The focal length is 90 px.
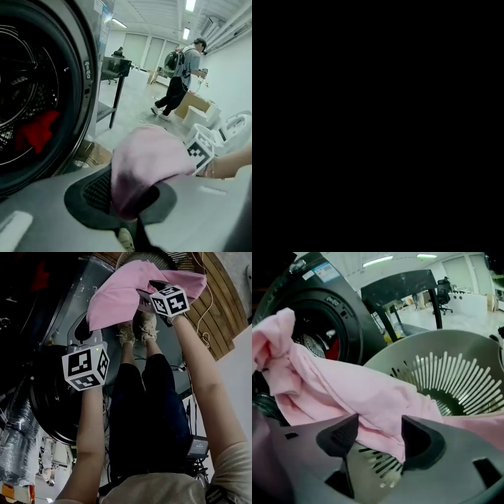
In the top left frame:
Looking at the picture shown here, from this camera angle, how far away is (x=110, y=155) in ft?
2.056

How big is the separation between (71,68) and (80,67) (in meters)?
0.029

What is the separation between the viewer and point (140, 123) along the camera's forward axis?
1507mm

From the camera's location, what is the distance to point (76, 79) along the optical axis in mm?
191

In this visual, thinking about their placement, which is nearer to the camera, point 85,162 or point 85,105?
point 85,105

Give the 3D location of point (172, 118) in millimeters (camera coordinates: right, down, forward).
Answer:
(1108, -180, 2008)

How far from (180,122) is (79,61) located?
2.262m

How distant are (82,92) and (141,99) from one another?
2.184 meters

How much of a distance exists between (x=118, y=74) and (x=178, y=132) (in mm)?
1577

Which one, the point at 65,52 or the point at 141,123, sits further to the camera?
the point at 141,123

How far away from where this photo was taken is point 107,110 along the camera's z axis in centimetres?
90.3

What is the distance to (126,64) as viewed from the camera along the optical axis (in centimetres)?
64.2

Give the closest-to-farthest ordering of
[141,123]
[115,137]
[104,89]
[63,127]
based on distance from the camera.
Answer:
[63,127]
[115,137]
[141,123]
[104,89]

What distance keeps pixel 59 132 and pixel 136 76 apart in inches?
116.09

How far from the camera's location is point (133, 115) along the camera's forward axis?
5.413ft

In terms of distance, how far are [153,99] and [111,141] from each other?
2.022m

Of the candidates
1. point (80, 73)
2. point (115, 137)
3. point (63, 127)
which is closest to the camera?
point (80, 73)

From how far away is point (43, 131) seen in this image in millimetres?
210

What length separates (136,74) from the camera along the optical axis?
8.599 feet

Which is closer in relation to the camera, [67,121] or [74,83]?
[74,83]

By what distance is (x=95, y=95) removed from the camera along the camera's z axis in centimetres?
29.5

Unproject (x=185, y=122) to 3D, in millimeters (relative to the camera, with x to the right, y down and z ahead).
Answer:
(1289, -58, 1780)

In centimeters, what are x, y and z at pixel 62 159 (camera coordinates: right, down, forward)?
(-23.0, 12.6, 27.5)
